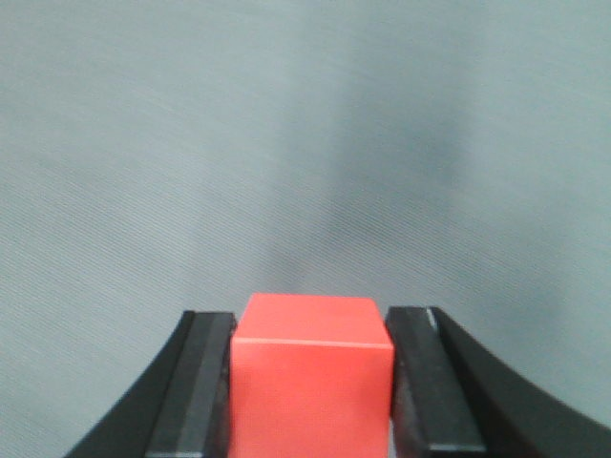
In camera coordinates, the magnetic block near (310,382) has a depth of 101 mm.
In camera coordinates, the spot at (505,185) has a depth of 228 mm.
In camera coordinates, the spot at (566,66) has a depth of 237 mm.
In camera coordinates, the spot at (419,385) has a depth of 87 mm.
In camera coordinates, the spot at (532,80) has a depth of 236 mm.
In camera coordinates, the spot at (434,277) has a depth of 221 mm.
